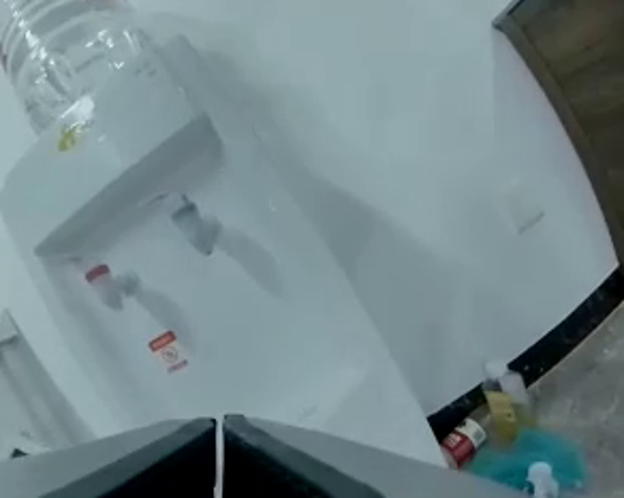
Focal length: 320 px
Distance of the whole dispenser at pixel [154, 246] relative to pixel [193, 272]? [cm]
5.0 centimetres

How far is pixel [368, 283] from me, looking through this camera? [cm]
64.4 centimetres

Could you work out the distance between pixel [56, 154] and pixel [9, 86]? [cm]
62.7 centimetres

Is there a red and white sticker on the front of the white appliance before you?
Yes, a red and white sticker is on its front.

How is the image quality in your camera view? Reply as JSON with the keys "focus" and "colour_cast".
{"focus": "slightly soft", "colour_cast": "cool, bluish"}

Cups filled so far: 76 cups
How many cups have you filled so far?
I have filled 76 cups so far.

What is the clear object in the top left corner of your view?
A clear plastic water bottle

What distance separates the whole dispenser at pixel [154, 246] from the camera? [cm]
30.7 centimetres

